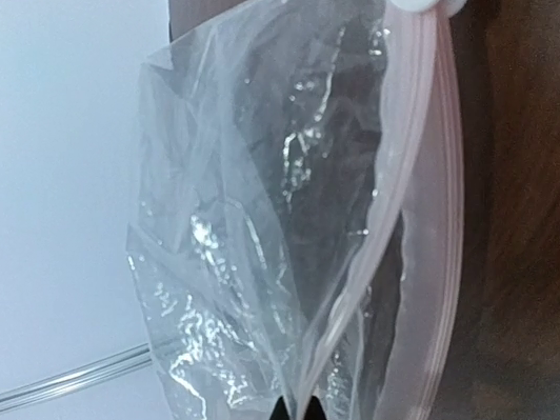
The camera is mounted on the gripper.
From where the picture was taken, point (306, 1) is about 11.5 cm away.
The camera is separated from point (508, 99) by 6.4 cm.
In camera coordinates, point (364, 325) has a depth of 12.2 cm.
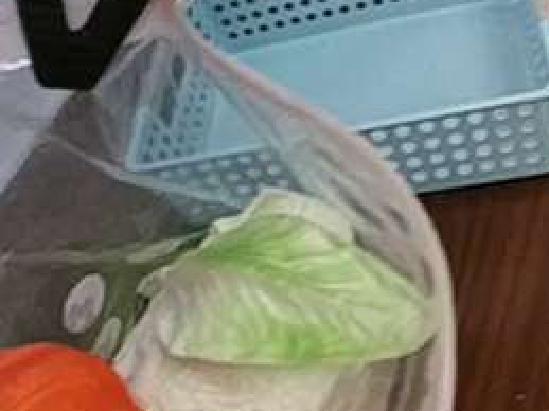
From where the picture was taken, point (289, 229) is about 18.7 cm away.
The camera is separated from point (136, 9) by 16.5 cm.
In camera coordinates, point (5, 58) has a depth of 17.2 cm.
